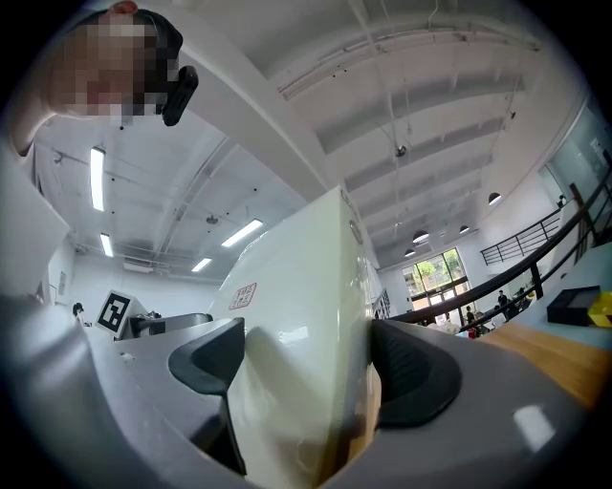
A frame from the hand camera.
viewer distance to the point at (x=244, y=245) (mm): 4849
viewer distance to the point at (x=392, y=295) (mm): 6338
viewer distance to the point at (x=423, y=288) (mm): 5725
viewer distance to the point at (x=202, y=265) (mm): 3619
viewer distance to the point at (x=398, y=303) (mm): 6085
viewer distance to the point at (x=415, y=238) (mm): 3414
